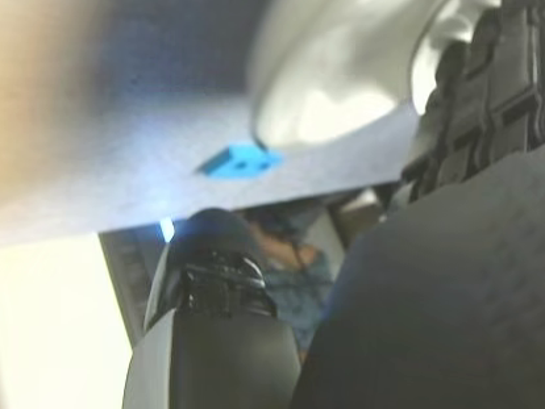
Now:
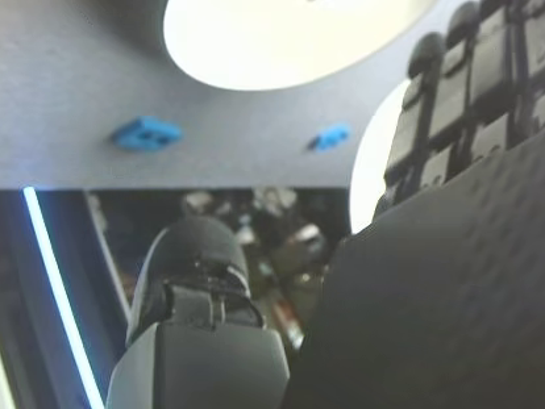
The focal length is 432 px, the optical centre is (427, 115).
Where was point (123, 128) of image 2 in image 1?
[212, 159]
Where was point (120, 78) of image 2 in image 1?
[187, 110]
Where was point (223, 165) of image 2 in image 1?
[337, 172]
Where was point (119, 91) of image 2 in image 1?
[191, 124]
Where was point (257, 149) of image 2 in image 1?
[373, 153]
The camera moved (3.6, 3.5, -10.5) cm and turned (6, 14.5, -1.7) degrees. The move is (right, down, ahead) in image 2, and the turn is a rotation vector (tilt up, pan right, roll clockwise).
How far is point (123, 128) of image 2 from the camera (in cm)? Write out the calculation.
In image 1: (212, 159)
Lens distortion: small
With the camera's turn undone = (212, 159) rotated by (-6, -14.5, 1.7) degrees = (44, 209)
Parallax in y = 209 - 128 = 81 px
Pixels from centre = 209 - 115 = 94 px
Depth = (focal length * move down - pixels from centre * move ahead) / parallax = (432 * 3.5 - 94 * (-10.5)) / 81 = (1512 - (-987)) / 81 = 2499 / 81 = 30.9 cm
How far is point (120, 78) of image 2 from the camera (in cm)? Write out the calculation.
In image 1: (187, 110)
Lens distortion: small
With the camera's turn undone = (187, 110) rotated by (-6, -14.5, 1.7) degrees = (14, 149)
Parallax in x = 14 - 120 = -106 px
Pixels from centre = 14 - 427 = -413 px
Depth = (focal length * move right - pixels from centre * move ahead) / parallax = (432 * 3.6 - (-413) * (-10.5)) / (-106) = (1555.2 - 4336.5) / (-106) = -2781.3 / (-106) = 26.2 cm
